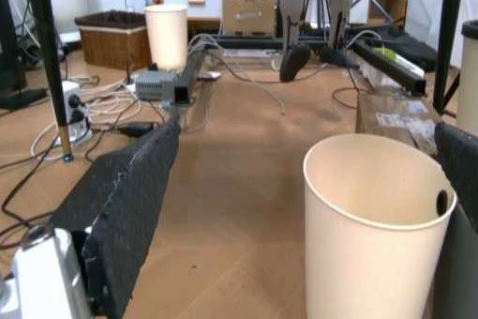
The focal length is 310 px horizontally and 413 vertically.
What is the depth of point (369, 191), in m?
0.579
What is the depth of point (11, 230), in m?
0.747
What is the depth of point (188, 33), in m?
2.328
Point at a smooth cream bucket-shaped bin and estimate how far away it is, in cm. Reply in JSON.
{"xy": [375, 226], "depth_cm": 37.7}
